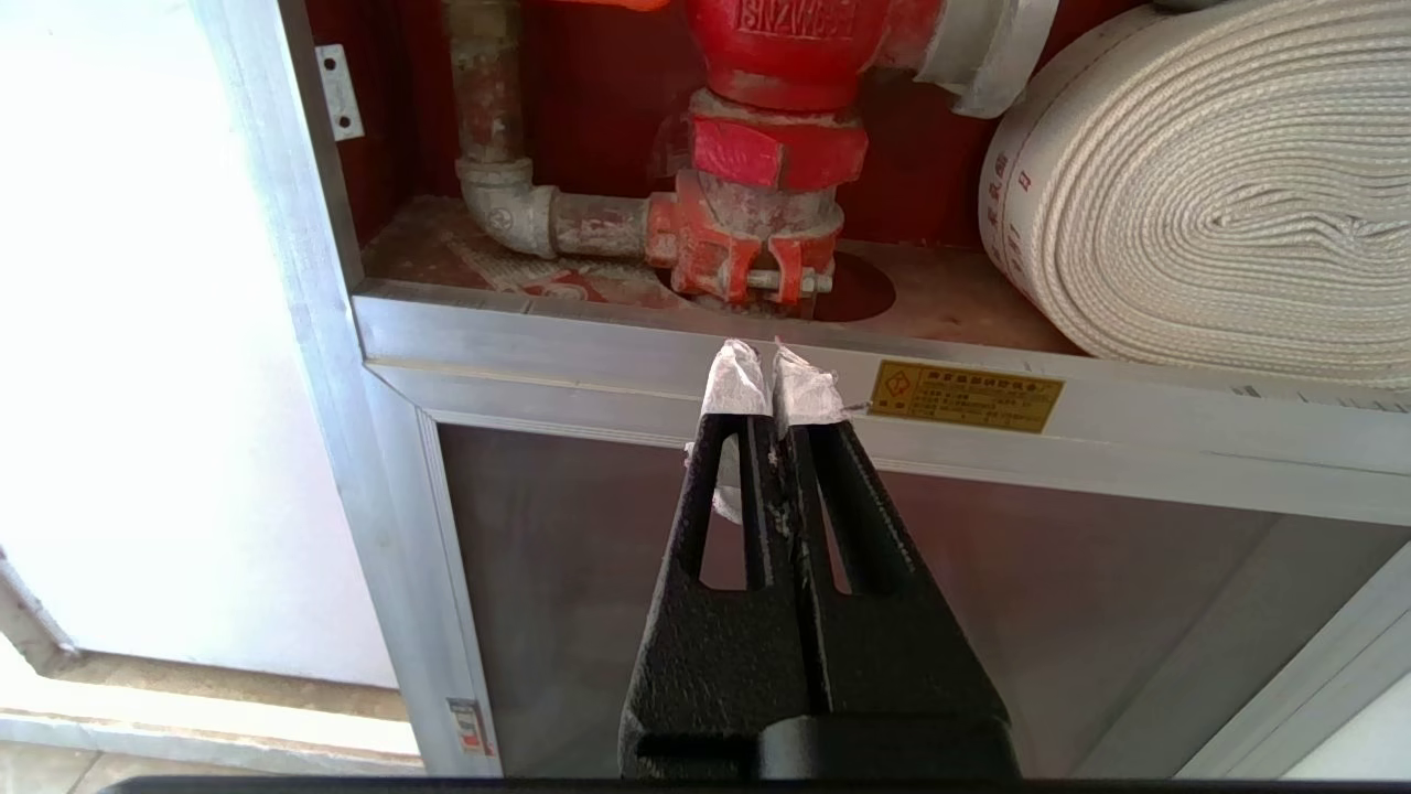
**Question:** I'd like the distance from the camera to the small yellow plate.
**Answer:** 14 inches

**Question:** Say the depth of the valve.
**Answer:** 13 inches

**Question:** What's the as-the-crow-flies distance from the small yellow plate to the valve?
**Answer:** 6 inches

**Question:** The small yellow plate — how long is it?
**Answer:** 3 inches

